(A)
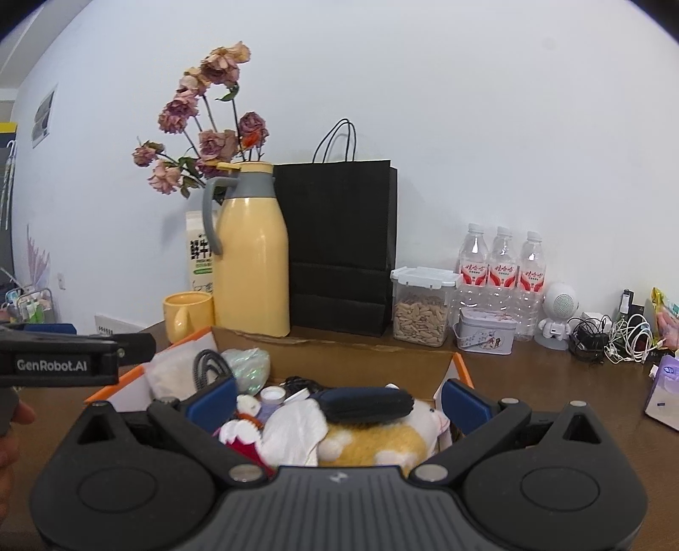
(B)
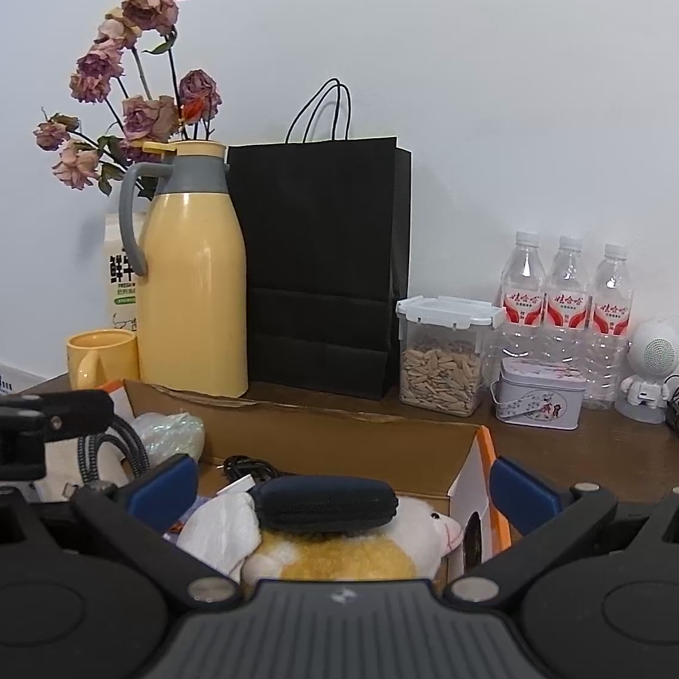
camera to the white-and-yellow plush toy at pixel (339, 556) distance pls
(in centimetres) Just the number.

20.8

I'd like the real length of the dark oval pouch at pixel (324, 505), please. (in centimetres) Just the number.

7.4

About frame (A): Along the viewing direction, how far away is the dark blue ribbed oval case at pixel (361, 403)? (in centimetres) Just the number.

23.8

